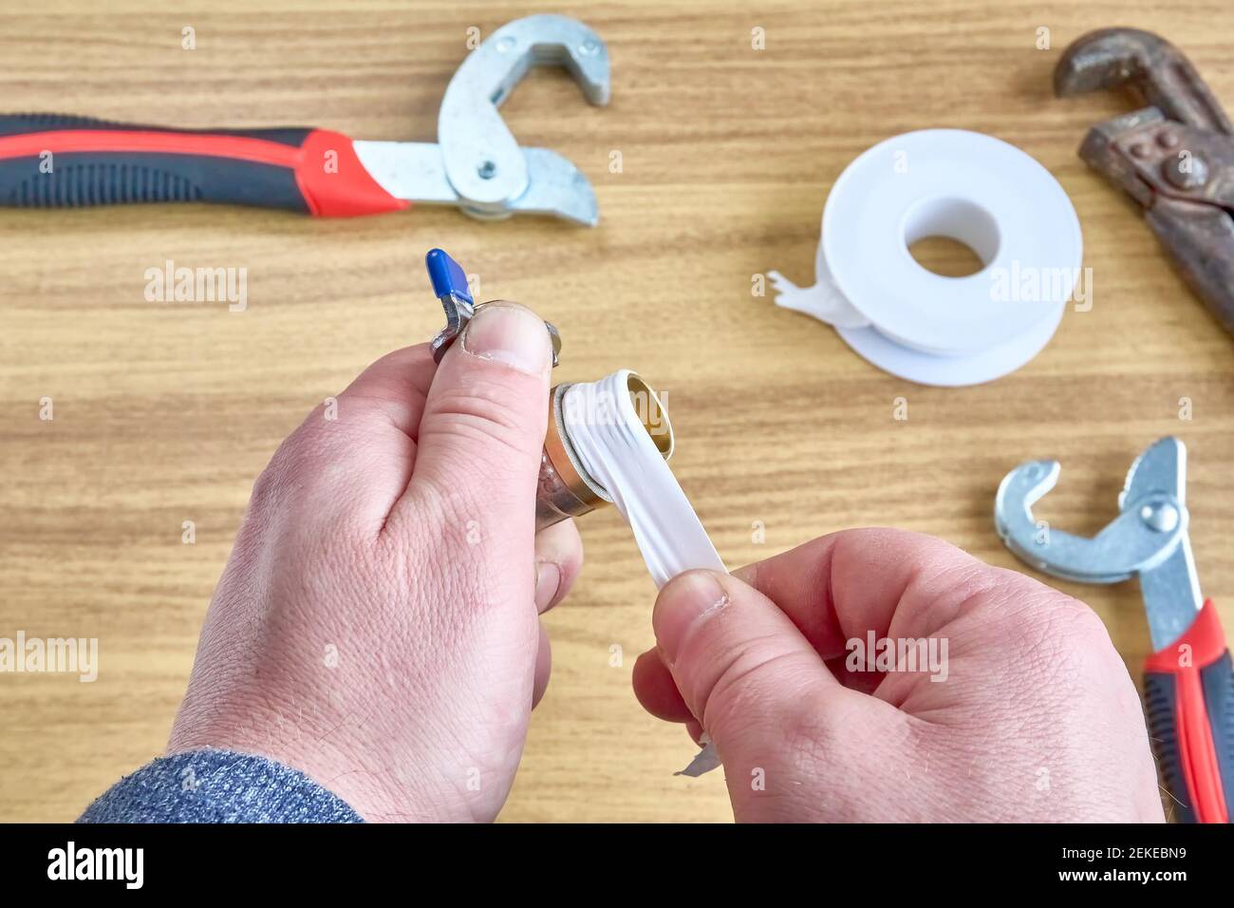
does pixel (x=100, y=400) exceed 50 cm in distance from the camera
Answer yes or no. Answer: no
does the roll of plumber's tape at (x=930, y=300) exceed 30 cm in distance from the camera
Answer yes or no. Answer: yes
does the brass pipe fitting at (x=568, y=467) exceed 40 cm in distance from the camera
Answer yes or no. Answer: no
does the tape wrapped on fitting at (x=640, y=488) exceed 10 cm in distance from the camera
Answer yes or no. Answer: yes
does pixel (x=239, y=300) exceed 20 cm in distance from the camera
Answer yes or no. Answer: yes
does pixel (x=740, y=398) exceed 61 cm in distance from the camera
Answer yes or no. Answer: no
